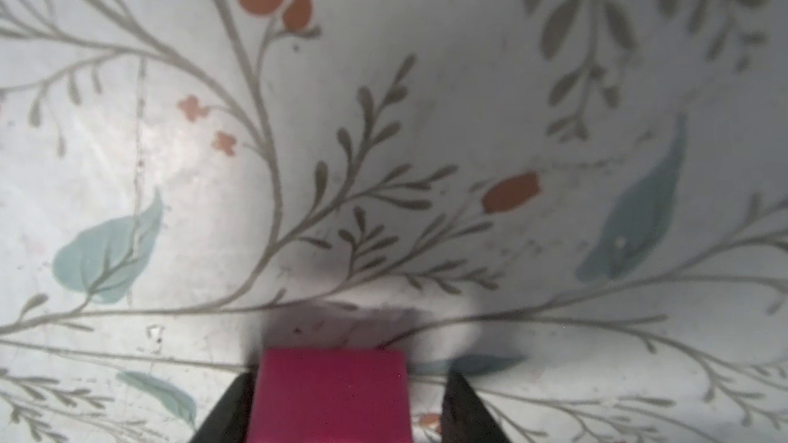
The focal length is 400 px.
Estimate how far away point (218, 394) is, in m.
0.100
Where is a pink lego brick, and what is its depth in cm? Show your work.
Location: (328, 438)
Endpoints: (247, 441), (412, 441)
Size in the image = 412 − 247 = 165 px
Actual size ≈ 3.1 cm
Depth = focal length × actual size / size in the image = 400 × 3.1 / 165 = 7.5 cm
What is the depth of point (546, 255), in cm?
7.5
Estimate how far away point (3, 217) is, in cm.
7.2
